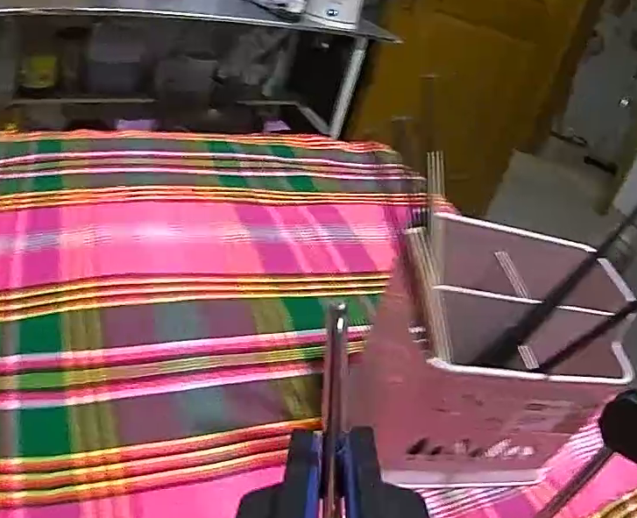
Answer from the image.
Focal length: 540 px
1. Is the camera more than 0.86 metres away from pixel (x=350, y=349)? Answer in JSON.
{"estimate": false}
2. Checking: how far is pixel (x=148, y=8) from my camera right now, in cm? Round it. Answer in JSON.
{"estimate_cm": 109}
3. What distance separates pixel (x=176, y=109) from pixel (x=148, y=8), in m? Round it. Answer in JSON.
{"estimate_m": 0.40}
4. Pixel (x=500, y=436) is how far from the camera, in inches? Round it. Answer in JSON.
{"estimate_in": 12}
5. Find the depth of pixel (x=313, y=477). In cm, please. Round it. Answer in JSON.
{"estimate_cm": 10}
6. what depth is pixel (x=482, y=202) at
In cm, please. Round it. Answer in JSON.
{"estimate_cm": 219}
